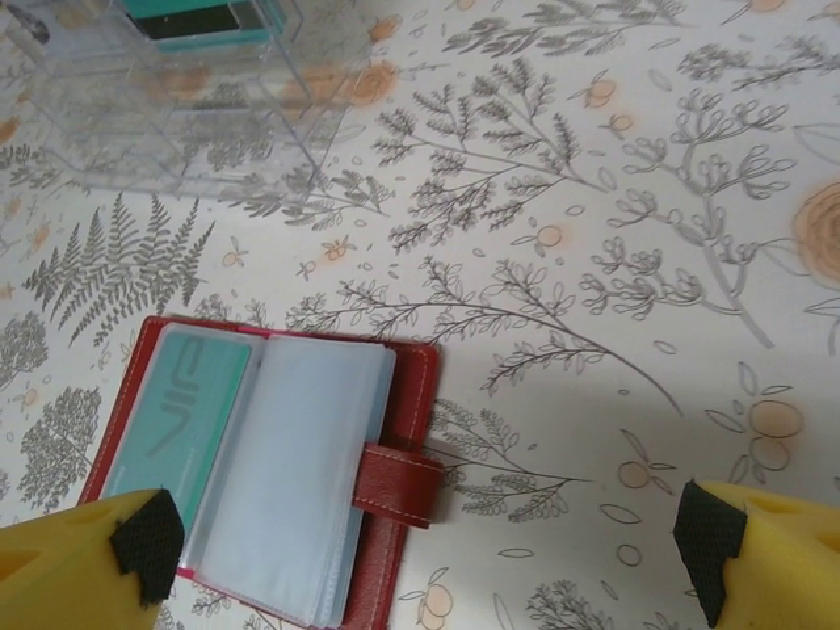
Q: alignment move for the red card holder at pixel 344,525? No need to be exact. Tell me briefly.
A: Adjust 27 mm to the left and 62 mm down.
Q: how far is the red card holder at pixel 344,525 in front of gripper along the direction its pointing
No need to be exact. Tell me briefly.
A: Estimated 54 mm.
